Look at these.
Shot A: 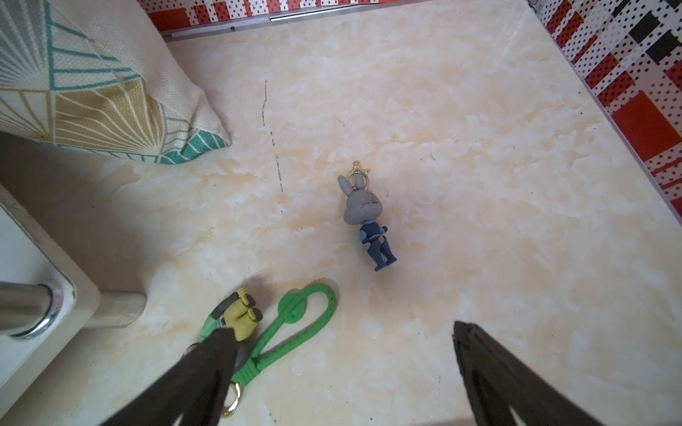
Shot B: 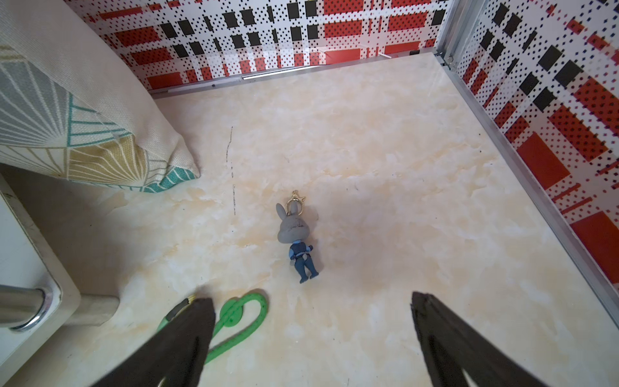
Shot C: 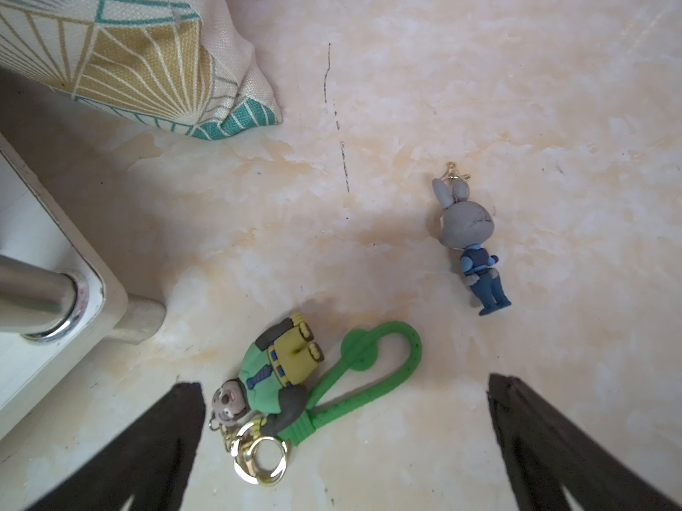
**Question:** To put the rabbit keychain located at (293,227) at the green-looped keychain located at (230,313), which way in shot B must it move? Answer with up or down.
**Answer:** Down

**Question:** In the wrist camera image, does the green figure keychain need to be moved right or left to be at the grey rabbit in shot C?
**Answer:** Right

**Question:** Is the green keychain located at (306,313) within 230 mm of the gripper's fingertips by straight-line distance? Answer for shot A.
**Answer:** Yes

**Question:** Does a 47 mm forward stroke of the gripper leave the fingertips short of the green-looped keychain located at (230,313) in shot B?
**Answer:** Yes

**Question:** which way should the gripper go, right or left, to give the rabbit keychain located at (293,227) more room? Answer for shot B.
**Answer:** Right

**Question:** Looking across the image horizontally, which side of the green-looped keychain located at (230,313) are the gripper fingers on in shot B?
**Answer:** Right

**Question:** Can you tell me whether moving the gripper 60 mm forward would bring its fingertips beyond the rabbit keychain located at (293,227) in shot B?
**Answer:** No

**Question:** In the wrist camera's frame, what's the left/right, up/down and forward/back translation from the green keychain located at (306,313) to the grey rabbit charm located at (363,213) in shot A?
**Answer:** Right: 47 mm, up: 77 mm and forward: 4 mm

